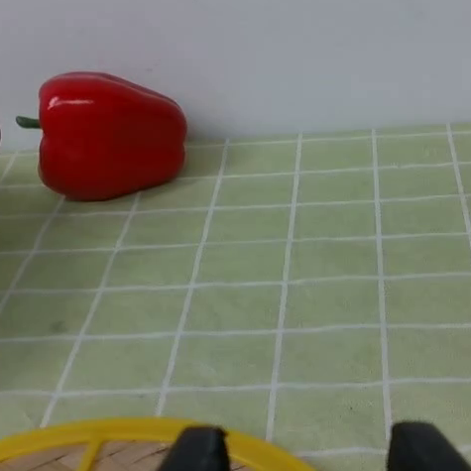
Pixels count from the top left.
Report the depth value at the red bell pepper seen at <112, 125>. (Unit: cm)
approx. 48.8 centimeters
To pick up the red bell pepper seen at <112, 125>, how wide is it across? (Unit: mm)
approx. 85 millimeters
